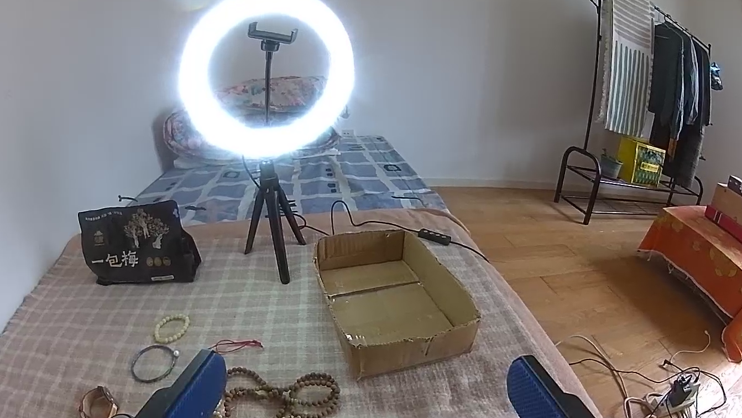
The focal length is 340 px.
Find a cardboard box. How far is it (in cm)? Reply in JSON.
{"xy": [464, 306], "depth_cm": 44.0}
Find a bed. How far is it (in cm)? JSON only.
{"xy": [333, 187], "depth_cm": 102.2}
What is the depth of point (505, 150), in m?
1.928
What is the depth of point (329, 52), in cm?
44.2
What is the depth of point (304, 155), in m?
1.337
